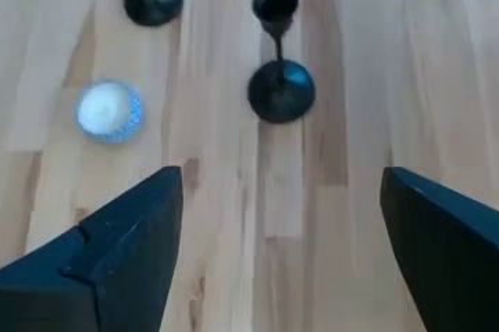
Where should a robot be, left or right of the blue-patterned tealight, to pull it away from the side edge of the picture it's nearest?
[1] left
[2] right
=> [2]
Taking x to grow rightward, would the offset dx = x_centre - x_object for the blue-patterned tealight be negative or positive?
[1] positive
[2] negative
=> [1]
